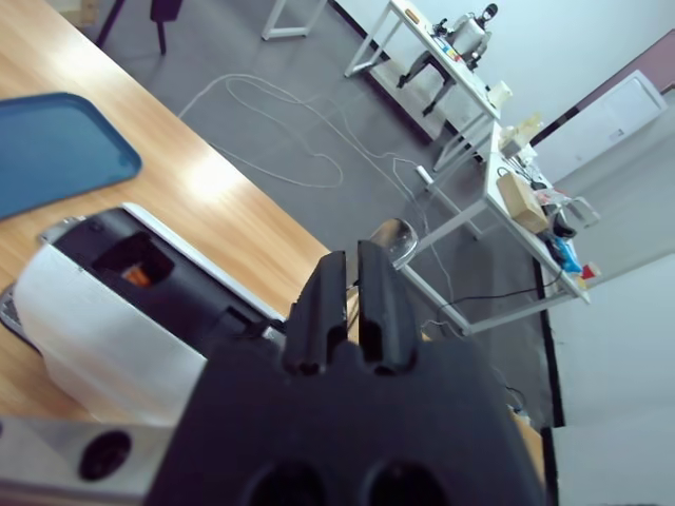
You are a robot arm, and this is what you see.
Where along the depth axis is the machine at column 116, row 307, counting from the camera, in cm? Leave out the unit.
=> 18.7
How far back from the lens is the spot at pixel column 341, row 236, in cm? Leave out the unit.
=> 188.1
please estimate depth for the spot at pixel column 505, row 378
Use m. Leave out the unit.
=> 2.208
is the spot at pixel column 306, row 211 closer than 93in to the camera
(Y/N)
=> Y
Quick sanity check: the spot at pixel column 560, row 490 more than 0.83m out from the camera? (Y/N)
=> Y
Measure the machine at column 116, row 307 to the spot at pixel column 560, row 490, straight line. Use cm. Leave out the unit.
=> 261.7
